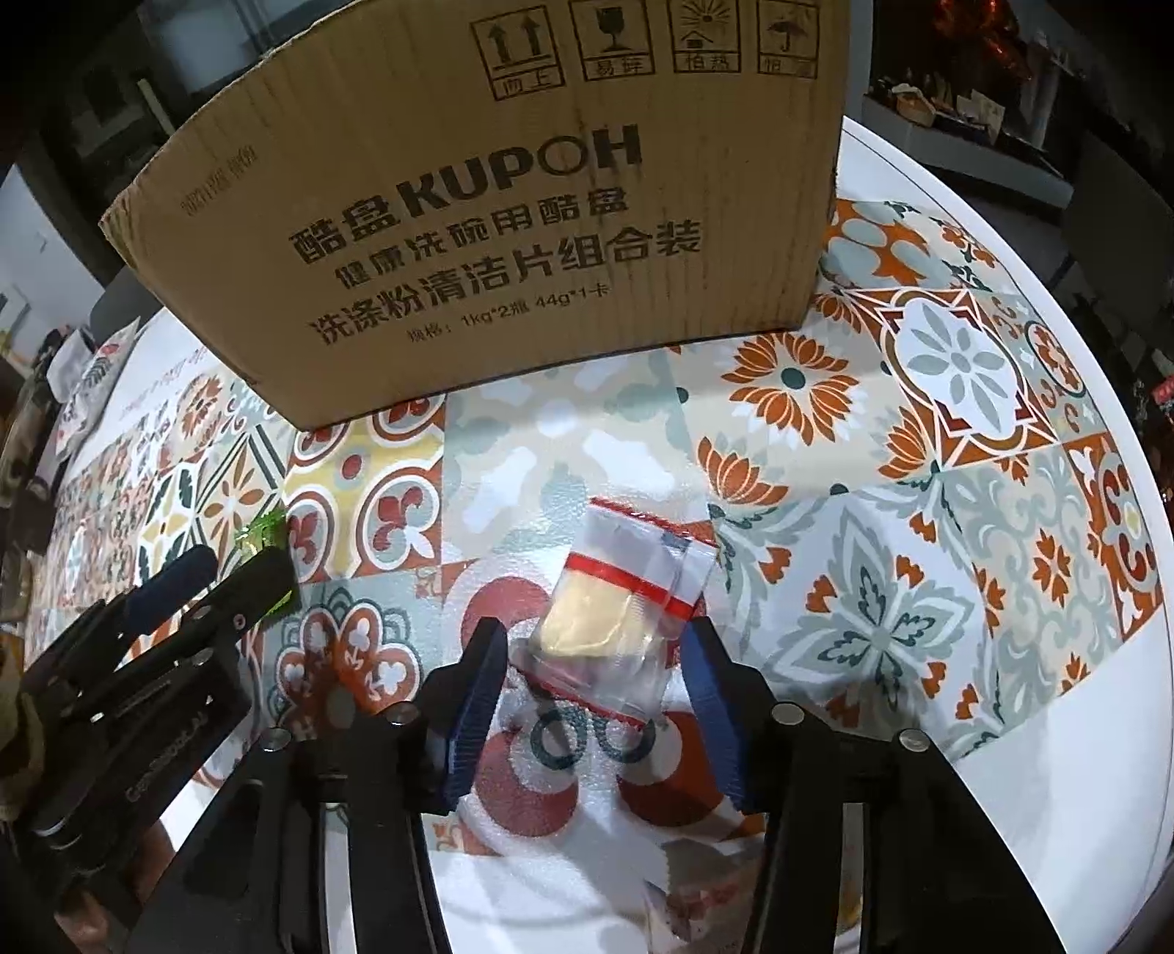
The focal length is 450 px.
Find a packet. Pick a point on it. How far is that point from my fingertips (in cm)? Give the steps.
Where the fingertips would meet: pixel (597, 630), depth ≈ 12.9 cm
Packet: pixel (633, 574), depth ≈ 12.8 cm
Ahead = object depth - fingertip depth = 12.8 - 12.9 = -0.1 cm
Right of the fingertips ≈ 1.0 cm
Down from the fingertips ≈ -1.7 cm
Total distance = √(ahead² + right² + down²) = √((-0.1)² + 1.0² + (-1.7)²) = 2.0 cm
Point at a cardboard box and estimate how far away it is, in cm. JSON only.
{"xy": [430, 197], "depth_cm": 9.4}
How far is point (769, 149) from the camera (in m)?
0.087
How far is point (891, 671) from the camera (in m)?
0.109
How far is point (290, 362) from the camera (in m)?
0.140
